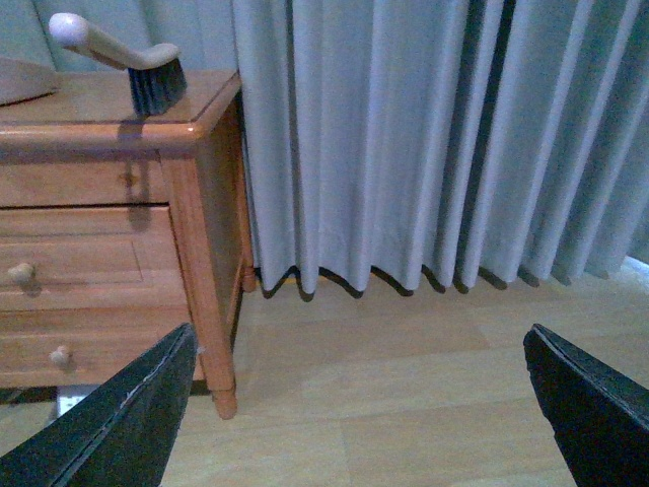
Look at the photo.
**Question:** Would you need to slide right to line up with the handle near (79, 36)? Answer yes or no.
**Answer:** no

**Question:** Give the up/down error between the gripper's forward axis and the handle near (79, 36), measured in the wrist camera view. (in cm) No need to be exact.
**Answer:** 6 centimetres up

**Question:** How far does the hand have to reach forward to get level with the handle near (79, 36), in cm? No need to be exact.
**Answer:** approx. 31 centimetres

